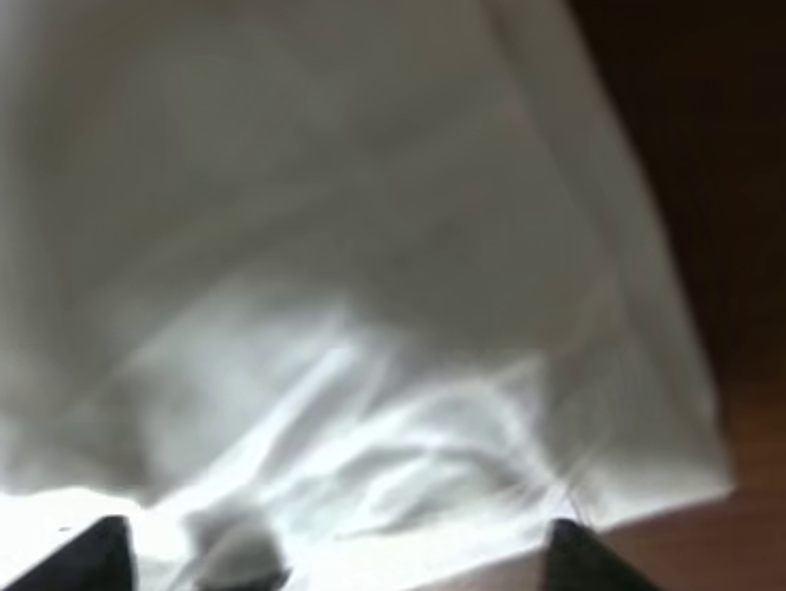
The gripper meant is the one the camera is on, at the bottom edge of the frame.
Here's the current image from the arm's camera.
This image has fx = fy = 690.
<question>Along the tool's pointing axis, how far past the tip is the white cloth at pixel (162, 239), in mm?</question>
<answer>The white cloth at pixel (162, 239): 29 millimeters.</answer>
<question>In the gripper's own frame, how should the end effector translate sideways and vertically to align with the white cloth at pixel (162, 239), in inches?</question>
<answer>The in-plane displacement from the gripper axis to the white cloth at pixel (162, 239) amounts to 1.1 inches left and 1.5 inches up.</answer>
